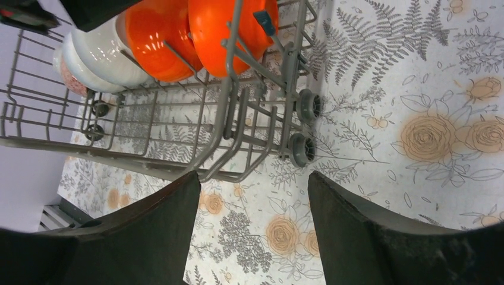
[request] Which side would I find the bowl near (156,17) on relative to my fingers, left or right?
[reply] left
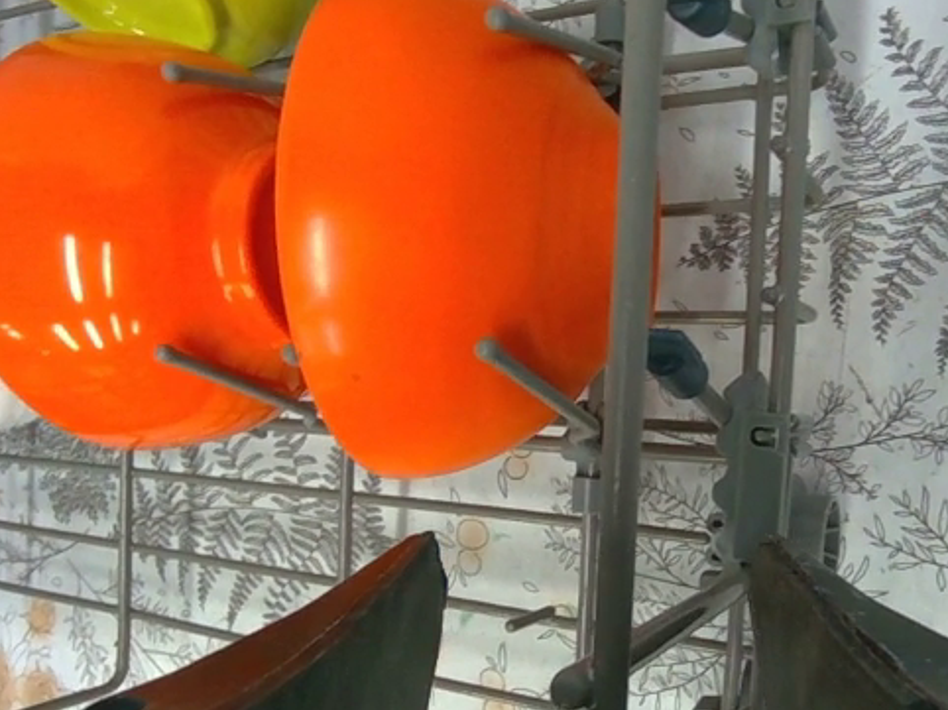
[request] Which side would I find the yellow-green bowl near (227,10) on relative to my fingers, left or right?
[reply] left
